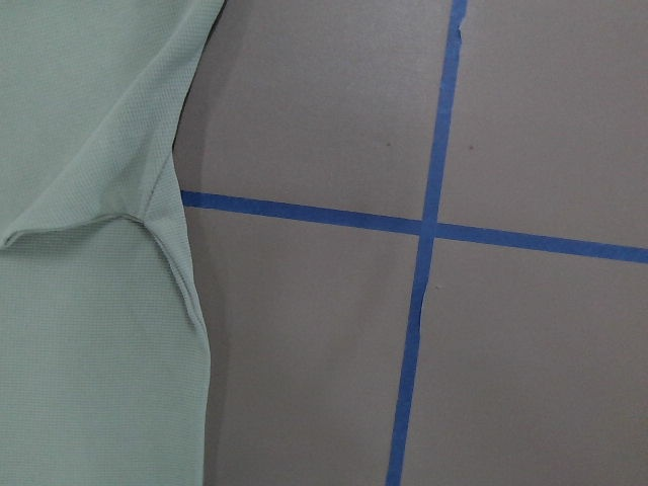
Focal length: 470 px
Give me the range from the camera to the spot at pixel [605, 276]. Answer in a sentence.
Measured from the camera, the spot at pixel [605, 276] is 316mm away.

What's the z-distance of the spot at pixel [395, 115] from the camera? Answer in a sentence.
From the lens, the spot at pixel [395, 115] is about 308mm away.

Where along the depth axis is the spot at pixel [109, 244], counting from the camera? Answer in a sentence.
The depth of the spot at pixel [109, 244] is 301mm.

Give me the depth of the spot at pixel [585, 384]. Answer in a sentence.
The z-distance from the camera to the spot at pixel [585, 384] is 316mm.

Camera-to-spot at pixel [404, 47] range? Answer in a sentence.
The depth at the spot at pixel [404, 47] is 308mm.

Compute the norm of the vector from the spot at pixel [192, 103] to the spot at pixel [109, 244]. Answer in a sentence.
A straight line from the spot at pixel [192, 103] to the spot at pixel [109, 244] would be 106mm long.

